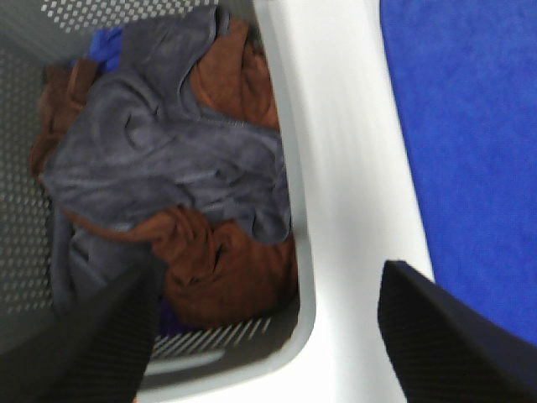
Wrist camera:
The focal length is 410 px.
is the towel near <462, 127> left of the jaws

No.

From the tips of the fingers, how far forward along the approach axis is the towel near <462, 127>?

Roughly 0.335 m.

